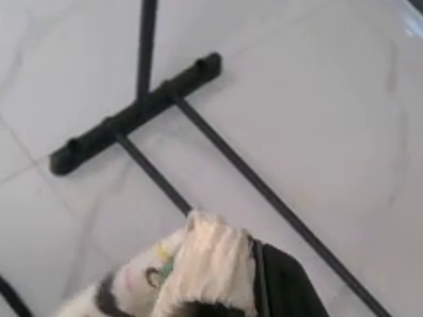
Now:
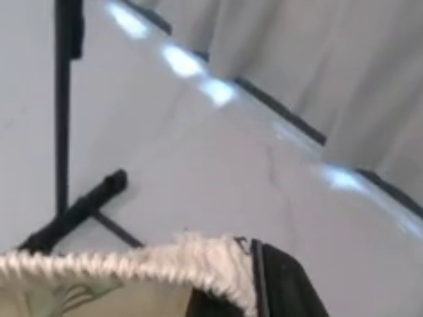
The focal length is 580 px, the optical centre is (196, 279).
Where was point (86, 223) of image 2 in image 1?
[168, 111]
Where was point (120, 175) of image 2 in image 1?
[214, 59]
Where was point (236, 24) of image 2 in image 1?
out of view
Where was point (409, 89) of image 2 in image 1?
out of view
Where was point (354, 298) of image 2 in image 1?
out of view
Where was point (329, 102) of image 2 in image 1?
out of view
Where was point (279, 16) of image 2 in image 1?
out of view
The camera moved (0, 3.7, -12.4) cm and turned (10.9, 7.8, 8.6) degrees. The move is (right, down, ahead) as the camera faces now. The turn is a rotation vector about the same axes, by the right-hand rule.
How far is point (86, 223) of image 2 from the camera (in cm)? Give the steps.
Match in image 1: (168, 111)
Lens distortion: small
Corrected for the turn = (168, 111) rotated by (-10.9, -7.8, -8.6) degrees = (74, 235)
Shift in x = 74 - 86 = -12 px
Pixels from centre = 74 - 196 = -122 px
Depth = (focal length × move right - pixels from centre × move ahead) / shift = (580 × 0 - (-122) × (-12.4)) / (-12) = (0 - 1512.8) / (-12) = -1512.8 / (-12) = 126.1 cm
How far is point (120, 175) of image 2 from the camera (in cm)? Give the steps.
Match in image 1: (214, 59)
Lens distortion: small
Corrected for the turn = (214, 59) rotated by (-10.9, -7.8, -8.6) degrees = (112, 182)
Shift in x = 112 - 120 = -8 px, too small to triangulate
Estimated depth ≈ 131.9 cm
